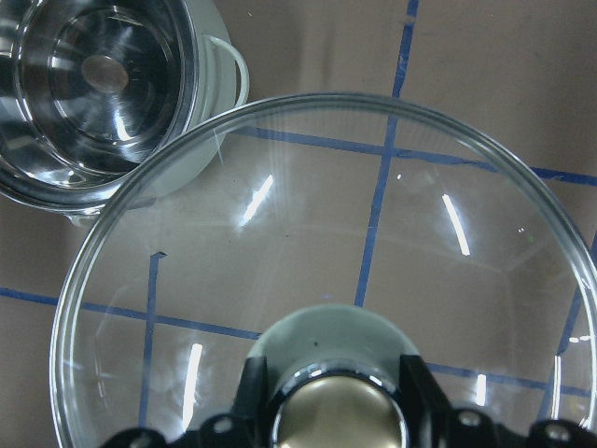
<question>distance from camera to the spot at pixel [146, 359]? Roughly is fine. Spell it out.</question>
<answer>Four hundred ninety-nine millimetres</answer>
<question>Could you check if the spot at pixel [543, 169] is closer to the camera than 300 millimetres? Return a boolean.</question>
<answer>False</answer>
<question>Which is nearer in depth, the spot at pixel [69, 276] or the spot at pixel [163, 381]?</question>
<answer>The spot at pixel [69, 276]</answer>
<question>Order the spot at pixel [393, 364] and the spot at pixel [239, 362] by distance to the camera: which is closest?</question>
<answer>The spot at pixel [393, 364]</answer>
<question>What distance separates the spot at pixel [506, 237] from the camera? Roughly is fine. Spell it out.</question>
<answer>Four hundred forty-five millimetres</answer>
